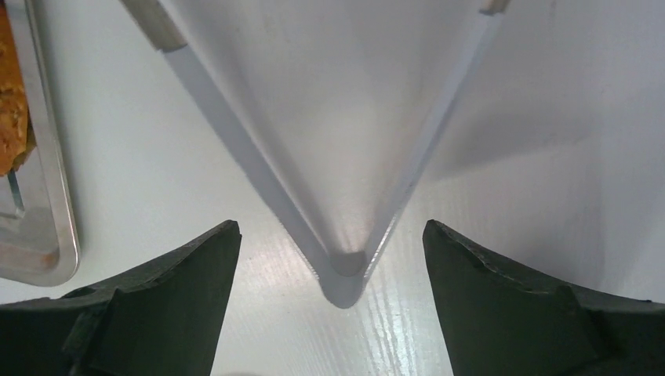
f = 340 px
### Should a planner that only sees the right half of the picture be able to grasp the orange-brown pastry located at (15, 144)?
no

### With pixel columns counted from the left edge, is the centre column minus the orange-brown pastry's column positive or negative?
positive

